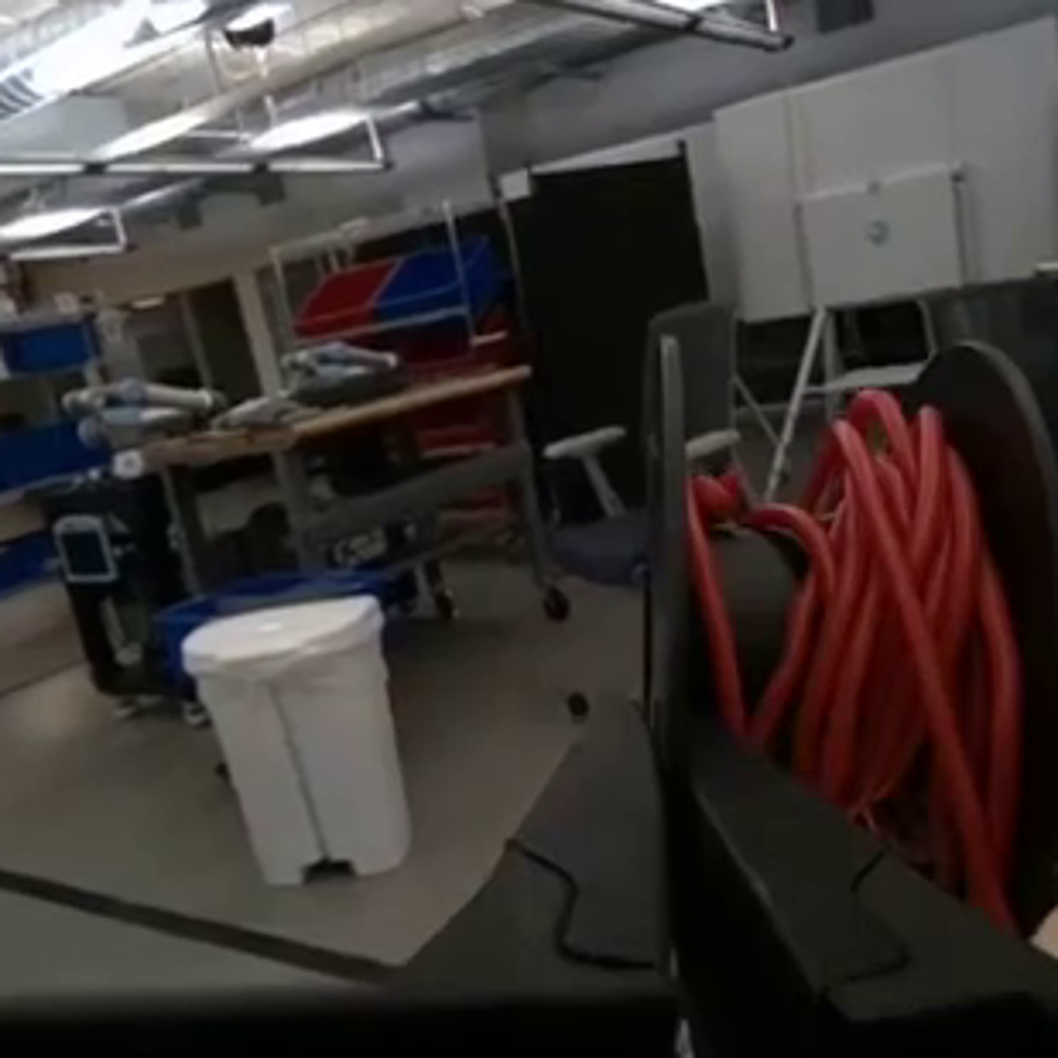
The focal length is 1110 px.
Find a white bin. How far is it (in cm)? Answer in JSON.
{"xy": [285, 665], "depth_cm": 241.5}
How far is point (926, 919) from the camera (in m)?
0.065
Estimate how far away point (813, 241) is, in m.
4.865
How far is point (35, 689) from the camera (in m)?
4.642
